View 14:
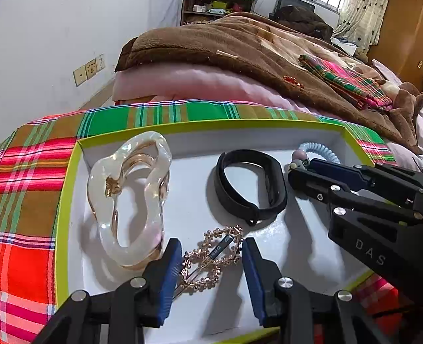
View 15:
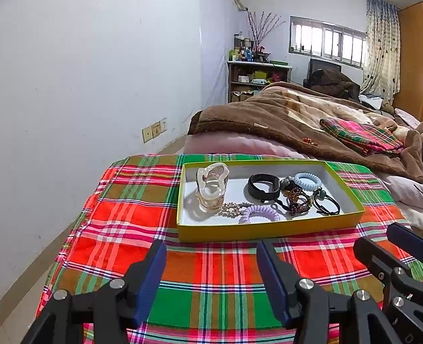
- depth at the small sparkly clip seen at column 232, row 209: 29.9cm
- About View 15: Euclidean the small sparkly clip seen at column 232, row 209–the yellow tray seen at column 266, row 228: 7.2cm
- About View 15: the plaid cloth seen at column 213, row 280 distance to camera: 20.2cm
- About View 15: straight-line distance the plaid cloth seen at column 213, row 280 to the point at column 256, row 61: 245.1cm
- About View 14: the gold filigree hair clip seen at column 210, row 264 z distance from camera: 11.9cm
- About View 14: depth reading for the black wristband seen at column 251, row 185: 16.7cm
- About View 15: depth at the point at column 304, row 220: 23.6cm
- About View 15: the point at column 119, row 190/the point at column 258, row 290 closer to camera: the point at column 258, row 290
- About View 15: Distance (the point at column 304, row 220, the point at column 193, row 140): 46.2cm
